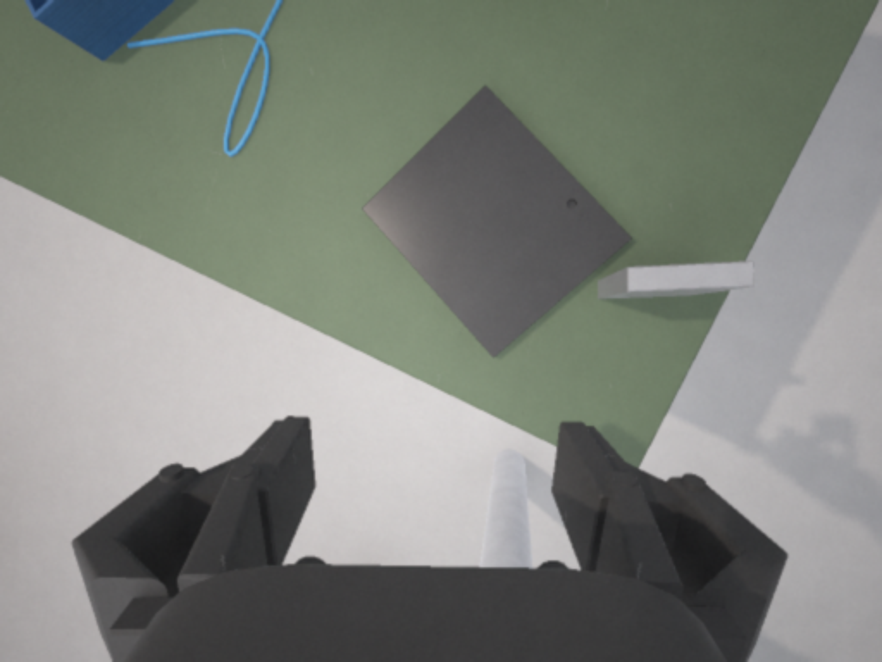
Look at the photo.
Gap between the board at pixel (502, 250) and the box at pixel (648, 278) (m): 0.007
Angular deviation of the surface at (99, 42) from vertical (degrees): 0
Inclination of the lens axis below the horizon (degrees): 80
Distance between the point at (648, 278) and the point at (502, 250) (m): 0.114
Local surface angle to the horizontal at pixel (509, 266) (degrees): 0
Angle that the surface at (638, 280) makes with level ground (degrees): 2
